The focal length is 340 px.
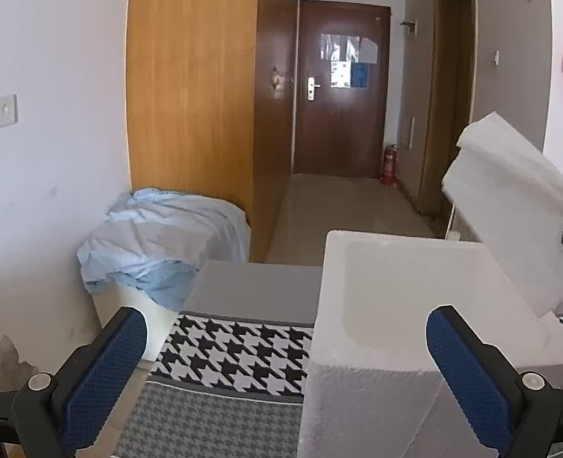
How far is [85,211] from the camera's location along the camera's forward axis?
114.2 centimetres

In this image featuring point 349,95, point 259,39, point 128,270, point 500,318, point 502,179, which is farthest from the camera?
point 349,95

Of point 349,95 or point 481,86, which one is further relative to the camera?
point 349,95

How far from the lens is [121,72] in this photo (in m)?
1.241

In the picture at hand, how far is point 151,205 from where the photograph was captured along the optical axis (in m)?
1.380

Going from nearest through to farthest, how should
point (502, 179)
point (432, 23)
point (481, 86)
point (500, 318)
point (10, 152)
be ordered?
point (502, 179) < point (500, 318) < point (10, 152) < point (481, 86) < point (432, 23)

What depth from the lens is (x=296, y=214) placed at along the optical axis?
279.3 centimetres

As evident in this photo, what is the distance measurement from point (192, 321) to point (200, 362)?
7.7 centimetres

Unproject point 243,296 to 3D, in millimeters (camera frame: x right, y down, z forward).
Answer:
(-56, 99, 495)

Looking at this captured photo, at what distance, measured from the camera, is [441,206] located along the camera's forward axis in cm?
275.6

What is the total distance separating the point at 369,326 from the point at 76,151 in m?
1.153

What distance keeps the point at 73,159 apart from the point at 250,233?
79.5cm

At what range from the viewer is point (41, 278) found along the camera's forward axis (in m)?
0.906

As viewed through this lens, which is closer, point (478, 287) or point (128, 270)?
point (478, 287)

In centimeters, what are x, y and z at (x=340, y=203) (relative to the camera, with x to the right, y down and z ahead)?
(54.1, -23.2, 307.9)

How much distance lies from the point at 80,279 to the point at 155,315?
13.44 inches

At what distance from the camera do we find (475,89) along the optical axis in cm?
173.1

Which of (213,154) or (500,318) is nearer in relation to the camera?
(500,318)

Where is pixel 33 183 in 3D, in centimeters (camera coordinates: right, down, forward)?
(-77.2, -12.9, 84.6)

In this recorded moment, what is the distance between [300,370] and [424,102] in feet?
9.734

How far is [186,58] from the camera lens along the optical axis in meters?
1.236

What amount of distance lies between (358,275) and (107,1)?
1393mm

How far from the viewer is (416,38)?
279.9 centimetres
